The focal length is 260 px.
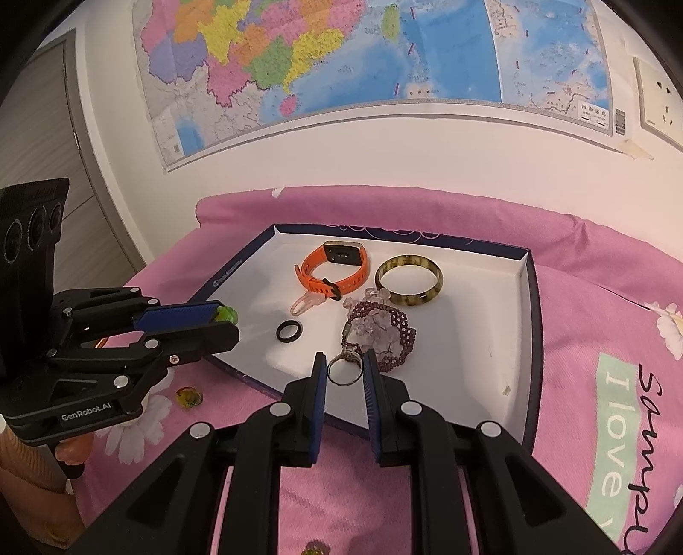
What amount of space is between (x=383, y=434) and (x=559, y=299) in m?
0.21

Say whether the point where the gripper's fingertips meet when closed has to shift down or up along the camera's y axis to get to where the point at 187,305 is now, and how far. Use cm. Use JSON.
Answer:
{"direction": "up", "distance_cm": 3.0}

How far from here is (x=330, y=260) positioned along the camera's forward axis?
27.6 cm

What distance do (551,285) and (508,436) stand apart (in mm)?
199

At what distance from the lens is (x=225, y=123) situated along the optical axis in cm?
36.3

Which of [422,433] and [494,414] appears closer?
[422,433]

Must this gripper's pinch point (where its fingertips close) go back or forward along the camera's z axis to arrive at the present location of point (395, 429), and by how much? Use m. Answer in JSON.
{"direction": "back", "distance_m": 0.056}

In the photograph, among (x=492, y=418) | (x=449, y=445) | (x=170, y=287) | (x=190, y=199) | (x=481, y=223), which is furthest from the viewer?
(x=190, y=199)

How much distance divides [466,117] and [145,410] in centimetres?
43.5

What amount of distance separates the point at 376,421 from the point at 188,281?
1.127 feet

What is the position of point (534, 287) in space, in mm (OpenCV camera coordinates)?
(148, -6, 164)

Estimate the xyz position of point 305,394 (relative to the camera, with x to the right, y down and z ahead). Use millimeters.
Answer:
(-14, 36, 88)

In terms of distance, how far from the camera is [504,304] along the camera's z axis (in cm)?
19.1

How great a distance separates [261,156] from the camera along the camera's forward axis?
1.255 feet

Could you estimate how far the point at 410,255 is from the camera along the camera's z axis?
246 millimetres

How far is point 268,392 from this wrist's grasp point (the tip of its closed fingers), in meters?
0.06

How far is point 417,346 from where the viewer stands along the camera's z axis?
0.598 feet

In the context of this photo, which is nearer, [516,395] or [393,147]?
[516,395]

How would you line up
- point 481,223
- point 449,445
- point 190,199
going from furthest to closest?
point 190,199, point 481,223, point 449,445

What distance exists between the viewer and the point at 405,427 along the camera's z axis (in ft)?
0.24

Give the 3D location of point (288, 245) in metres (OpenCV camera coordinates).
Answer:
(-0.069, -0.063, 0.323)

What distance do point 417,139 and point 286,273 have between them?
0.712 ft

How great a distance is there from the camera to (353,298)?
0.763 feet

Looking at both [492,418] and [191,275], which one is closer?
[492,418]

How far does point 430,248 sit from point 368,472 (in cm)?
19.9

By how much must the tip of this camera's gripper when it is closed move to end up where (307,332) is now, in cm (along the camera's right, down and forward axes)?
(-3.1, -0.6, 8.5)

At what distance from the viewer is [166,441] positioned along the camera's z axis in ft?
0.50
